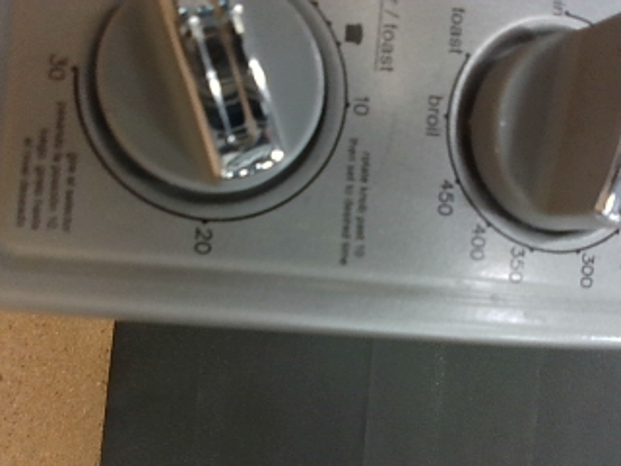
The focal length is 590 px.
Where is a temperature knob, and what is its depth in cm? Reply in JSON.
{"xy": [554, 127], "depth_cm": 9.8}
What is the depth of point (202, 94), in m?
0.08
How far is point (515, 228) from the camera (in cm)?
10.5
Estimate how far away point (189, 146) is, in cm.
9.2
